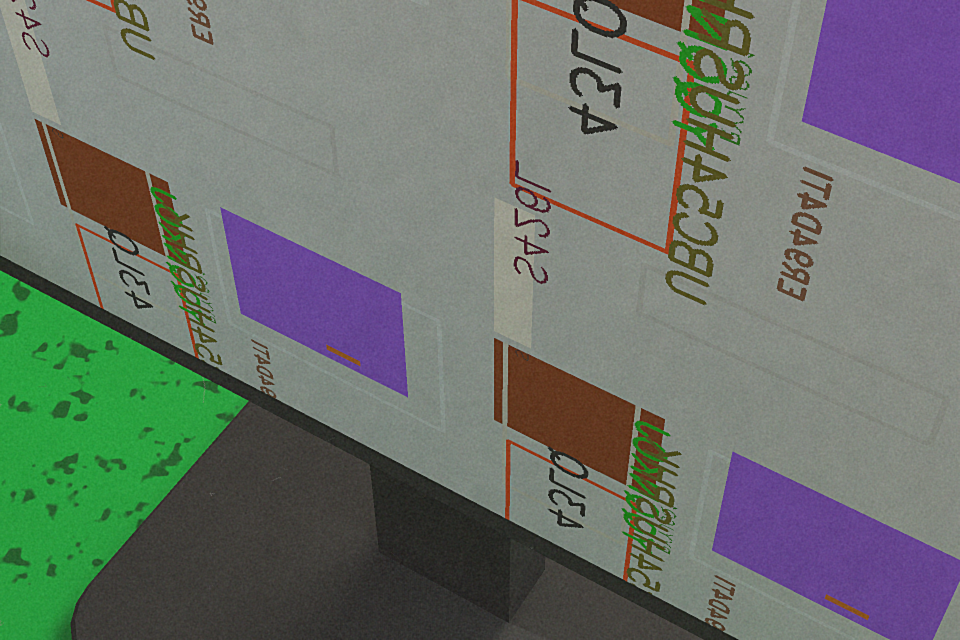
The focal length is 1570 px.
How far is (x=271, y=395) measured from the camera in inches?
20.03

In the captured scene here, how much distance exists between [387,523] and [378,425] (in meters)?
0.078

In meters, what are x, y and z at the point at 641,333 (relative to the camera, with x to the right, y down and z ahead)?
(0.039, 0.003, 0.378)

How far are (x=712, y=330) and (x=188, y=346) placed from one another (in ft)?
0.705

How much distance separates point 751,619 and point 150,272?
0.212 meters

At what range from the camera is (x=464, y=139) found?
36.4 cm

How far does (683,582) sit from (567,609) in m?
0.115

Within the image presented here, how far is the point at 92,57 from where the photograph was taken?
0.427 metres

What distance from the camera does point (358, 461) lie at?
596 millimetres

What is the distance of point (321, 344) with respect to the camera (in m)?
0.468

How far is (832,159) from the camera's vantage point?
30.6cm

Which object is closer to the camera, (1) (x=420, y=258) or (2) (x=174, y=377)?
(1) (x=420, y=258)

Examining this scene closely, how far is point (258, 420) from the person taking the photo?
60.9 cm

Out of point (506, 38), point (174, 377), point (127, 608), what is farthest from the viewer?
point (174, 377)

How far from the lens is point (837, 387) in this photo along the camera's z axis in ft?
1.157

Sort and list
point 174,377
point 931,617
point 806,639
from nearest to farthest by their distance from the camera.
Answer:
point 931,617 < point 806,639 < point 174,377

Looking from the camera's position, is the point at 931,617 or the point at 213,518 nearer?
the point at 931,617

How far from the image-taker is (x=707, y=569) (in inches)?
17.17

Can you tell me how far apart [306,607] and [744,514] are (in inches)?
8.06

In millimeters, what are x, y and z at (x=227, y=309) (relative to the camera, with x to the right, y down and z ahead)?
(-78, -3, 485)

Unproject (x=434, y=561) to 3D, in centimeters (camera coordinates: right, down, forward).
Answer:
(-1.6, 8.5, 55.1)

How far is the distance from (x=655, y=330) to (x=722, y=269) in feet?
0.110
